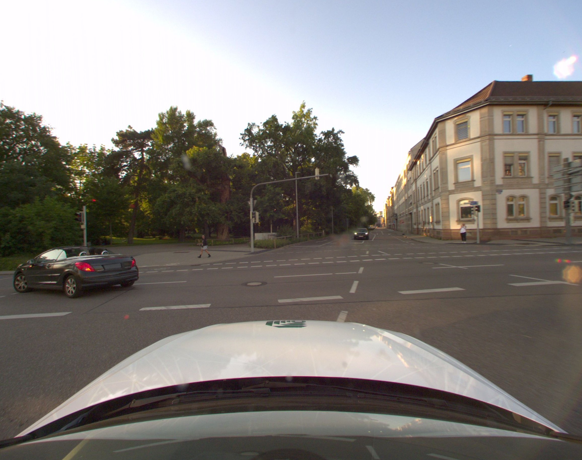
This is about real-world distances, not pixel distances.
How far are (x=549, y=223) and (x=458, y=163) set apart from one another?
9266 mm

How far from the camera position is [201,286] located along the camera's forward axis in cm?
758

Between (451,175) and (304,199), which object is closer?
(451,175)

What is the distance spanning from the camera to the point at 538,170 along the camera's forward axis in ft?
74.4

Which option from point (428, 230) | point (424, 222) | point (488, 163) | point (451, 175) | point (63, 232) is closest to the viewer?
point (63, 232)

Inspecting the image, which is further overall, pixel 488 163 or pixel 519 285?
pixel 488 163

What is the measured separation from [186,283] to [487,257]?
44.8 ft

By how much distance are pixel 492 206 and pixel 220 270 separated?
23980mm

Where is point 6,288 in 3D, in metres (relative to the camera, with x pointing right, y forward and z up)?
(-10.35, 8.53, -2.08)

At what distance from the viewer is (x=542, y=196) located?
22653 mm

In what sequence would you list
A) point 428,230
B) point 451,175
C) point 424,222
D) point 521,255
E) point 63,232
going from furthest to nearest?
point 424,222
point 428,230
point 451,175
point 63,232
point 521,255

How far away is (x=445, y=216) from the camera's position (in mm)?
25098

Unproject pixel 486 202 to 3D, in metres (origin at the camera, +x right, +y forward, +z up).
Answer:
(17.36, 22.40, 2.43)

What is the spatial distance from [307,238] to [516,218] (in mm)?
19828

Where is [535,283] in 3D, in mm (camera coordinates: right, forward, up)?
(6261, 6543, -1368)

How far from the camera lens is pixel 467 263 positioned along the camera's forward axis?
34.4 ft

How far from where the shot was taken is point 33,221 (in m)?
15.1

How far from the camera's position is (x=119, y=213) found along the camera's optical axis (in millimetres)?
32482

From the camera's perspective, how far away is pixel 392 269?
9496mm

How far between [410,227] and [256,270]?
50.4 metres

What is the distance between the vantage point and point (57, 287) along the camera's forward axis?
21.8 ft

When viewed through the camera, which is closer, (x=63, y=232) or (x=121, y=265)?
(x=121, y=265)

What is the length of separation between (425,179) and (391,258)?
2775cm
